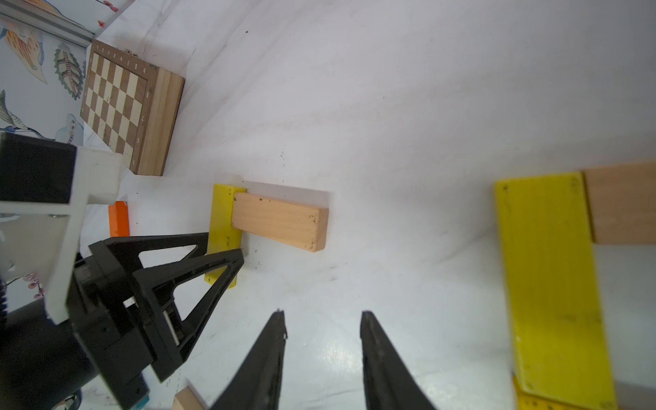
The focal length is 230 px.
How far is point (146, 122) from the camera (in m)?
0.257
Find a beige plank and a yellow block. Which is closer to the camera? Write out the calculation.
Beige plank: pixel (295, 224), depth ≈ 16.6 cm
Yellow block: pixel (554, 309), depth ≈ 9.7 cm
Depths: 9.7 < 16.6
Answer: yellow block
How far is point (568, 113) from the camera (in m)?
0.106
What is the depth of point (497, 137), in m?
0.119
